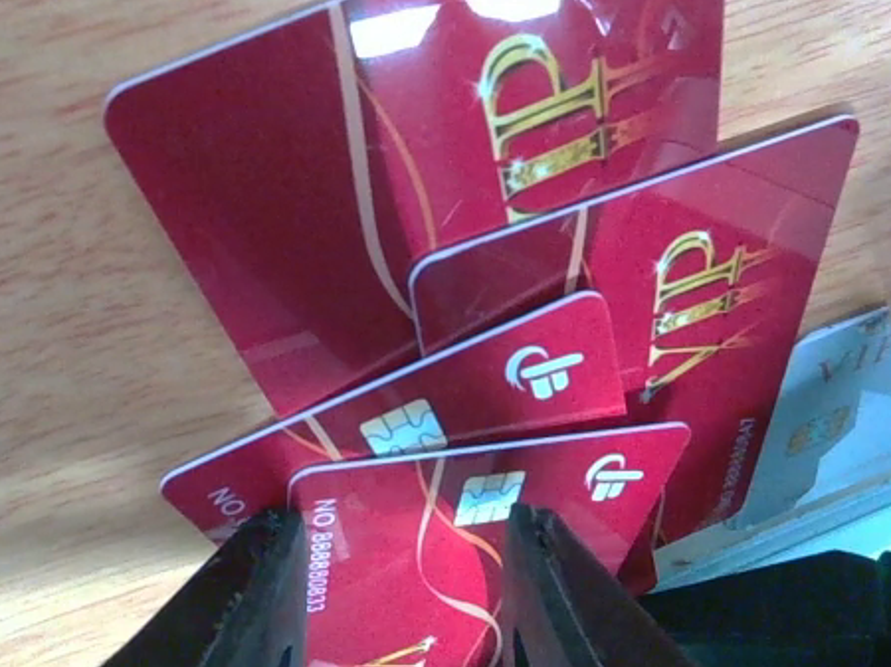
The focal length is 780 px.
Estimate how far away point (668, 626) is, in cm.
13.8
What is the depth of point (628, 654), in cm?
6.0
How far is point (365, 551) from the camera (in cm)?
10.1
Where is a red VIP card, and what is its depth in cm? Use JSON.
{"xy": [527, 72], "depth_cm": 6.7}
